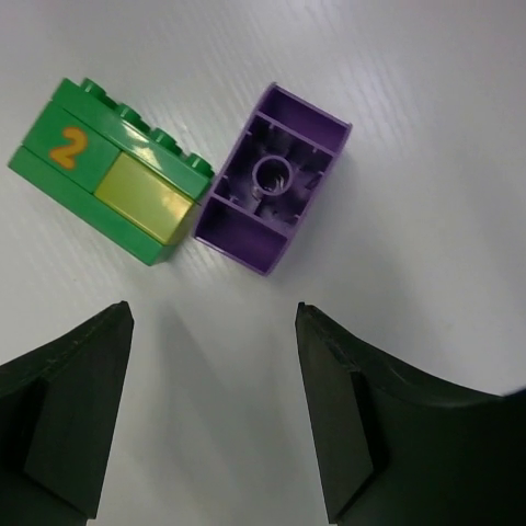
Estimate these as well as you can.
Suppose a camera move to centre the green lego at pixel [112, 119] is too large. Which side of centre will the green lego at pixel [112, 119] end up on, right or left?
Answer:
right
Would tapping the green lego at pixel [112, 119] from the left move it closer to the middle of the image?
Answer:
yes
